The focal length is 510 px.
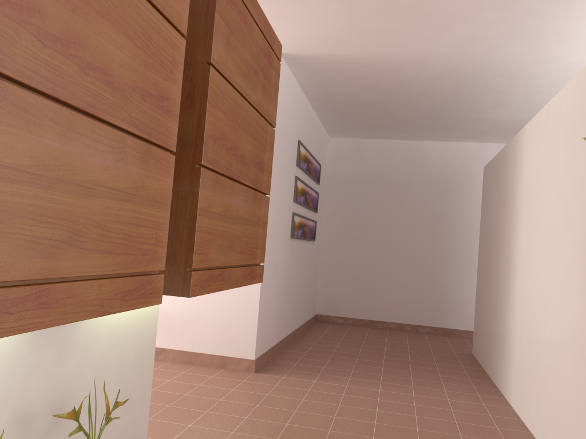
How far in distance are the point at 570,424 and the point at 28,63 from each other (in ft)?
8.60

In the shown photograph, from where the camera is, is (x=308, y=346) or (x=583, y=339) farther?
(x=308, y=346)

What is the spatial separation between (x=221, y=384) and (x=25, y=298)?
2760mm

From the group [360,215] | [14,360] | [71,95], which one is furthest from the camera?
[360,215]

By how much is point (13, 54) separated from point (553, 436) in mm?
2878

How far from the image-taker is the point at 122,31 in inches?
45.3

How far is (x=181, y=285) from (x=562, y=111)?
236 cm

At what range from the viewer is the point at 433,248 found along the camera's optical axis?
6.56 metres

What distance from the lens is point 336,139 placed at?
6.91 meters

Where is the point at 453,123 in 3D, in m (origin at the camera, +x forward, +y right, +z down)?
(5.67, 1.79, -1.08)

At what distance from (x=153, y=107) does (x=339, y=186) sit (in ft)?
18.5

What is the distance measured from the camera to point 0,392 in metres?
1.36

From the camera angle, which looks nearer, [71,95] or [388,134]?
[71,95]

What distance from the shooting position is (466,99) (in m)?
4.79

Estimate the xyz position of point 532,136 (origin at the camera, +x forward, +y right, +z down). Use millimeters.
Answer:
(3470, 1638, -569)

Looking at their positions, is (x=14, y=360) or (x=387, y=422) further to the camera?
(x=387, y=422)

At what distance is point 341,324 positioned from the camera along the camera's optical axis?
672 centimetres

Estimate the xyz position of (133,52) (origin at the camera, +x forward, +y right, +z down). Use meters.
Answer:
(1.20, -0.38, -0.39)

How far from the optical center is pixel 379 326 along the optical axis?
6.61 meters

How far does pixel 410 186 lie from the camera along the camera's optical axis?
21.9 ft

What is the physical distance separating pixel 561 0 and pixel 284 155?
7.54 ft

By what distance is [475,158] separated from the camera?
21.4 ft

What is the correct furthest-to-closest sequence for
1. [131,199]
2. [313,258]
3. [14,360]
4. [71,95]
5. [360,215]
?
1. [360,215]
2. [313,258]
3. [14,360]
4. [131,199]
5. [71,95]
